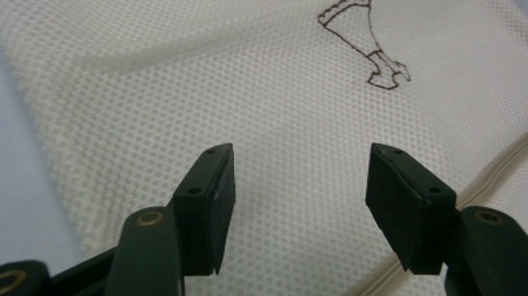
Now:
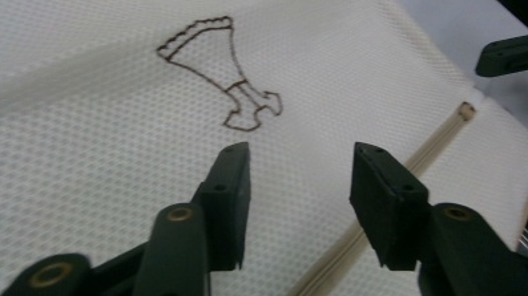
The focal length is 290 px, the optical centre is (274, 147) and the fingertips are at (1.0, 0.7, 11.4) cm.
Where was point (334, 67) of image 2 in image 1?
[451, 48]
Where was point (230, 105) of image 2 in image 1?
[372, 67]
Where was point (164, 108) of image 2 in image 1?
[320, 63]
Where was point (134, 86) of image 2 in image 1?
[300, 44]
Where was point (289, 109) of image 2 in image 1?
[416, 78]
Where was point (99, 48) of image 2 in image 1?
[280, 10]
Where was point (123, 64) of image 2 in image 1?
[294, 25]
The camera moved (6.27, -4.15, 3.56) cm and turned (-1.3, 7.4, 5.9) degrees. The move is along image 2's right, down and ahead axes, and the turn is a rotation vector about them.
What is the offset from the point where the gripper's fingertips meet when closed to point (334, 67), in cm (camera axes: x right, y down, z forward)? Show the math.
In image 1: (451, 48)
Lens distortion: small
Corrected for the turn = (451, 48) rotated by (1.3, -7.4, -5.9) degrees = (394, 32)
Parallax in x = 394 − 334 = 60 px
Pixels from centre = 394 − 274 = 120 px
Depth = (focal length × move right − pixels from centre × move ahead) ÷ parallax = (290 × 6.27 − 120 × 3.56) ÷ 60 = (1818.3 − 427.2) ÷ 60 = 1391.1 ÷ 60 = 23.2 cm
Right of the camera = (x − centre x) × depth ÷ focal length = (334 − 274) × 23.2 ÷ 290 = 4.8 cm
Down from the camera = (y − centre y) × depth ÷ focal length = (67 − 147) × 23.2 ÷ 290 = -6.4 cm
From the fingertips = (right, down, depth) − fingertips = (4.8, -6.4, 23.2) − (1.0, 0.7, 11.4) = (3.8, -7.1, 11.8) cm
Is that point where the fingertips would close? no
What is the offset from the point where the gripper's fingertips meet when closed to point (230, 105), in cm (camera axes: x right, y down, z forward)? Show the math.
In image 1: (372, 67)
Lens distortion: small
Corrected for the turn = (372, 67) rotated by (1.3, -7.4, -5.9) degrees = (324, 55)
Parallax in x = 324 − 230 = 94 px
Pixels from centre = 324 − 274 = 50 px
Depth = (focal length × move right − pixels from centre × move ahead) ÷ parallax = (290 × 6.27 − 50 × 3.56) ÷ 94 = (1818.3 − 178) ÷ 94 = 1640.3 ÷ 94 = 17.4 cm
Right of the camera = (x − centre x) × depth ÷ focal length = (230 − 274) × 17.4 ÷ 290 = -2.6 cm
Down from the camera = (y − centre y) × depth ÷ focal length = (105 − 147) × 17.4 ÷ 290 = -2.5 cm
From the fingertips = (right, down, depth) − fingertips = (-2.6, -2.5, 17.4) − (1.0, 0.7, 11.4) = (-3.6, -3.2, 6.0) cm
Is that point where the fingertips would close? no
